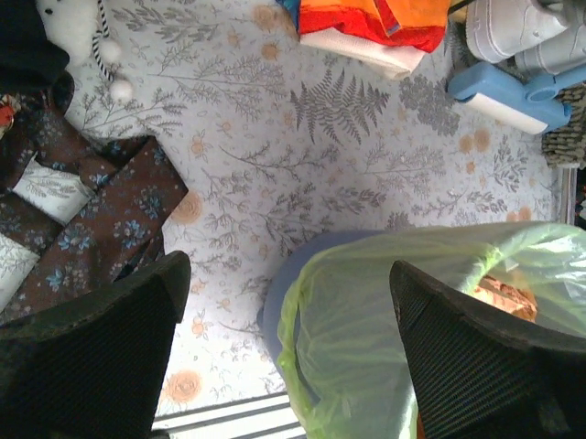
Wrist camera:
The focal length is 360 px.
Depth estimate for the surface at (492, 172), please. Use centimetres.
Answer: ~60.8 cm
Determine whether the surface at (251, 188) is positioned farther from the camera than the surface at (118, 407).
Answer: yes
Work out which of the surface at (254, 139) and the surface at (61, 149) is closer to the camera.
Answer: the surface at (61, 149)
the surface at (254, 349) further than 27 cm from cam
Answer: yes
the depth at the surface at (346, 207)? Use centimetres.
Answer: ~48.5 cm
